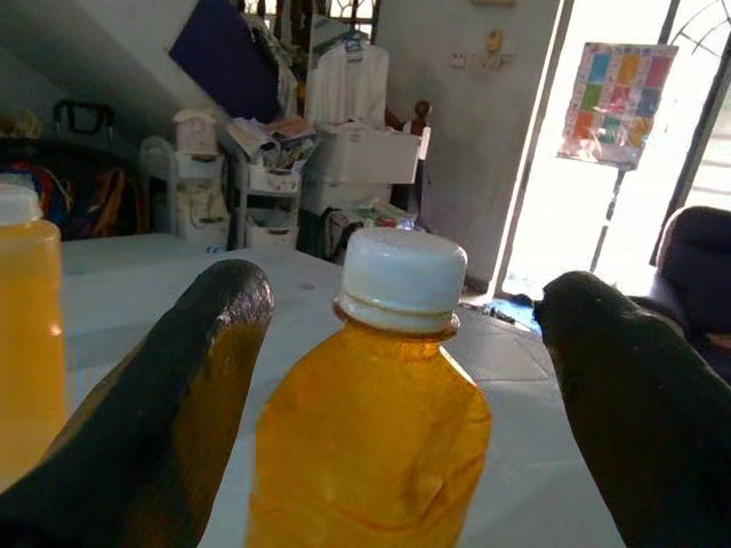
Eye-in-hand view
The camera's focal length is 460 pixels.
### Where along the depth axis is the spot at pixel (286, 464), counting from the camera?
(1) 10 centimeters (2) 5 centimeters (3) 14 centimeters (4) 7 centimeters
(1)

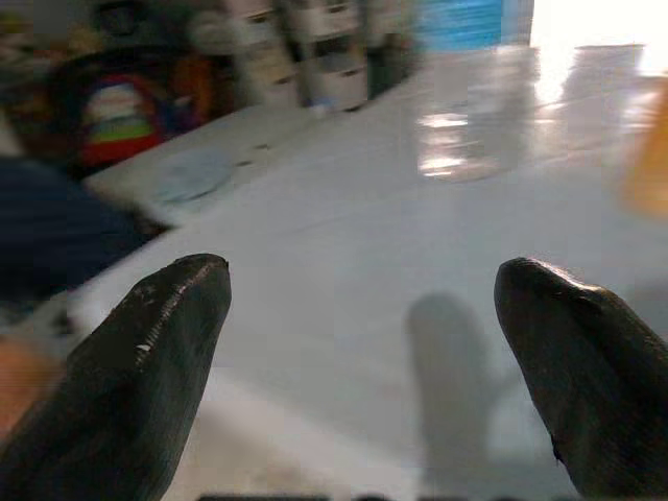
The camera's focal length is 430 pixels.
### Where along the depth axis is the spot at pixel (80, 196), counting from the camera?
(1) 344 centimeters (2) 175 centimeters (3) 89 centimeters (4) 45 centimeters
(3)

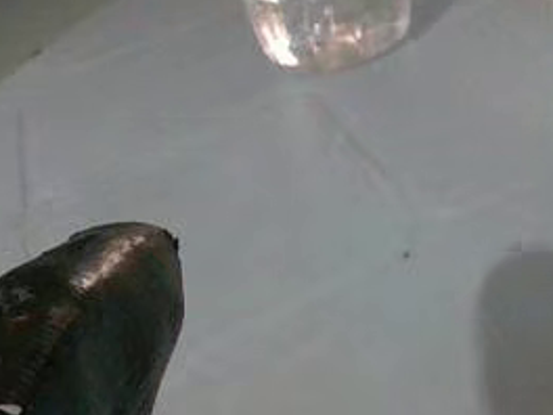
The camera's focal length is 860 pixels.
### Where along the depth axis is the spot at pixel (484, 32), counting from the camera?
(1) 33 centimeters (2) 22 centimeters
(1)

